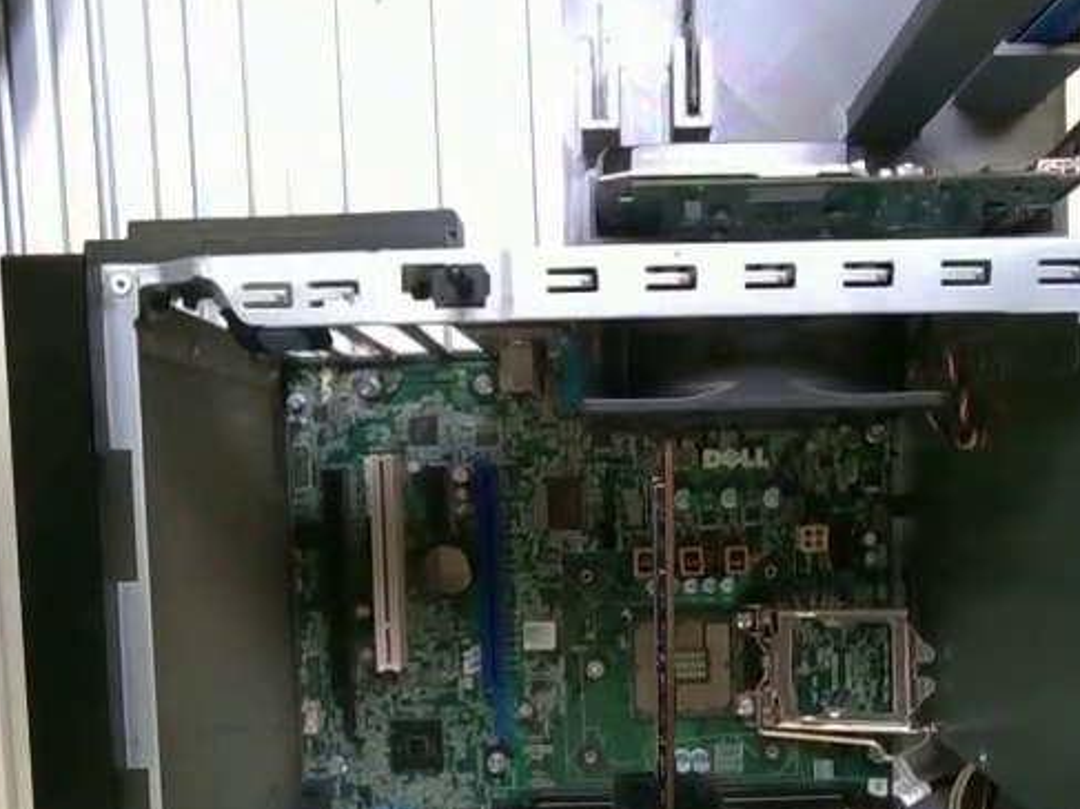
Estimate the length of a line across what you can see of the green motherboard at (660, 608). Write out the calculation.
Actual size ≈ 24.6 cm
Edges: (298, 630), (900, 594)
Apparent size = √((900 − 298)² + (630 − 594)²) = 603 px
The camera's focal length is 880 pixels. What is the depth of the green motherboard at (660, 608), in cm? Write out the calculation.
Depth = focal length × actual size ÷ apparent size = 880 × 24.6 ÷ 603 = 35.9 cm
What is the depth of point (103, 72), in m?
0.36
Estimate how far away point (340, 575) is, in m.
0.35
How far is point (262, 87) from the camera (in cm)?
35.9
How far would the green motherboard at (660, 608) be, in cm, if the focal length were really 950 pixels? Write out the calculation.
Depth = focal length × actual size ÷ apparent size = 950 × 24.6 ÷ 603 = 38.8 cm
